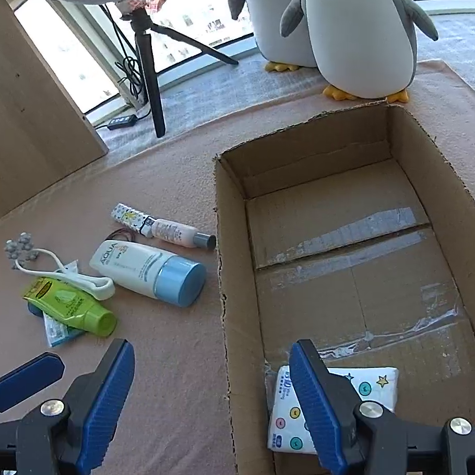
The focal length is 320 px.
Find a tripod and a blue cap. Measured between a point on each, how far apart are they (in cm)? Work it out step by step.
Tripod: at (140, 21), depth ≈ 36.0 cm
Blue cap: at (181, 280), depth ≈ 26.9 cm
Offset in the image plane ≈ 36.9 cm
Depth offset = 36.0 − 26.9 = 9.1 cm
Total distance = √(offset in the image plane² + depth offset²) = √(36.9² + 9.1²) = 38.0 cm
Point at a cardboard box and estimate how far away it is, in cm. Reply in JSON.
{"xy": [355, 242], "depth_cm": 23.8}
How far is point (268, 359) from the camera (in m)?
0.229
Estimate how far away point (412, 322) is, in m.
0.192
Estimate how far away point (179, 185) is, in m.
0.375
